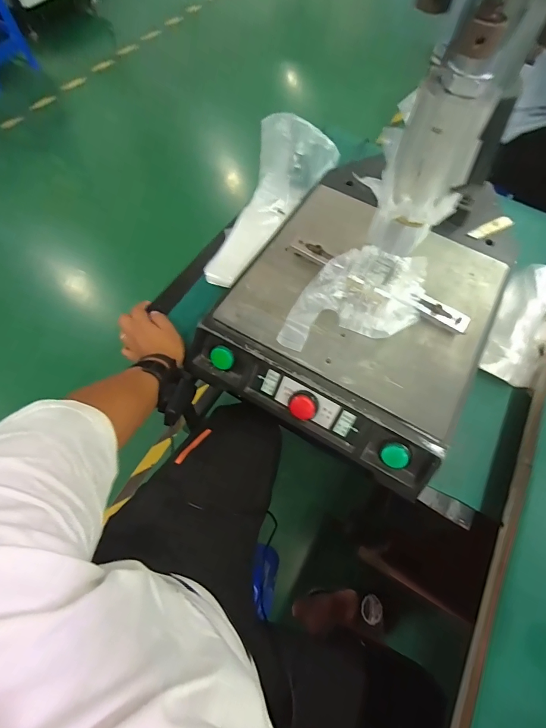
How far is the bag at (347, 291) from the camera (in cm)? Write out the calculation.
Edge pixels: (287, 315), (424, 293)
True span: about 20.5 cm
Span in the image = sqrt((424 - 287)^2 + (315 - 293)^2) = 139 px
Focal length: about 380 px
Distance = focal length * true span / span in the image = 380 * 20.5 / 139 = 56.0 cm
